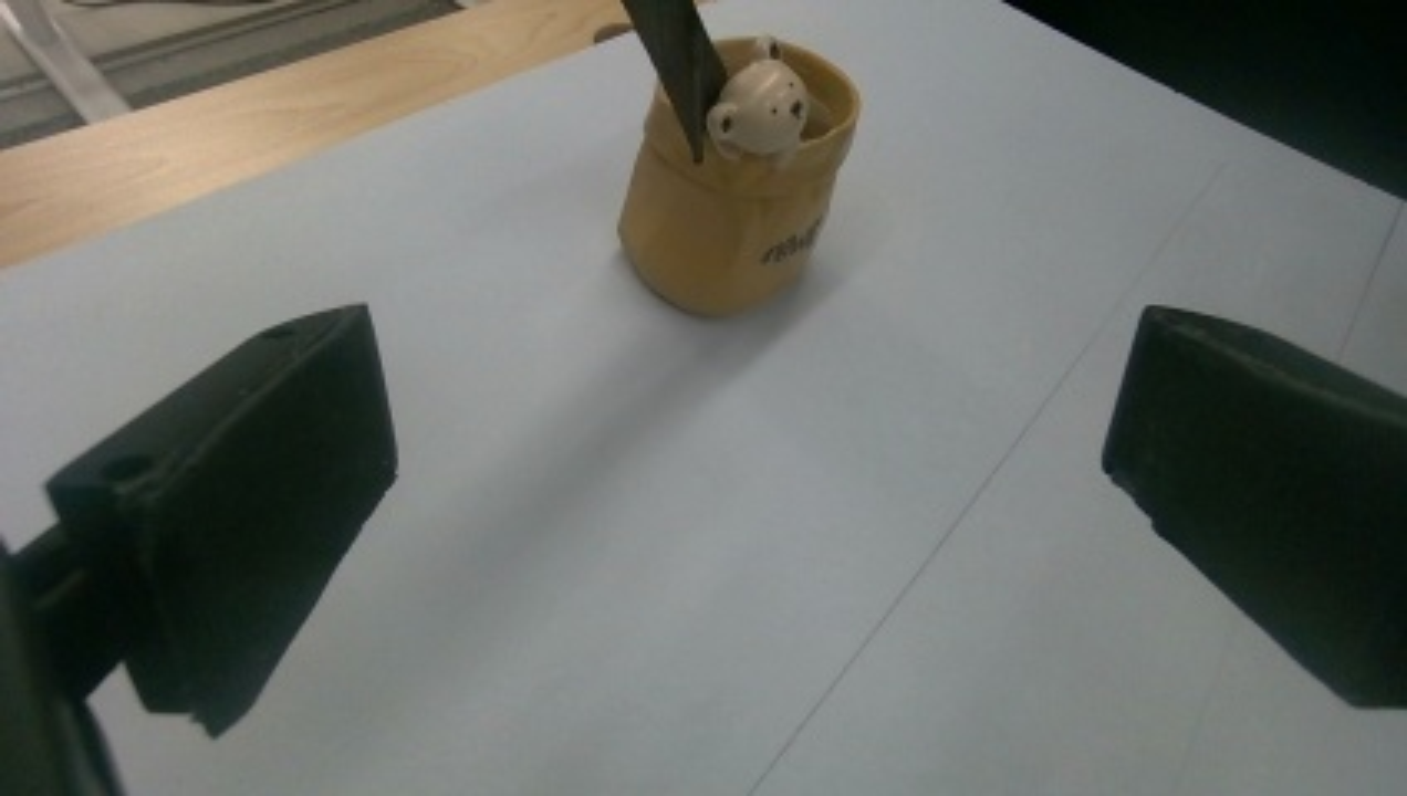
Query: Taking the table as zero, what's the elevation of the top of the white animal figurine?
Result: About 10.5cm
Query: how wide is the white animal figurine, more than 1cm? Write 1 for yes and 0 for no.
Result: 1
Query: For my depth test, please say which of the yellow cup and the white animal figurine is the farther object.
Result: The yellow cup
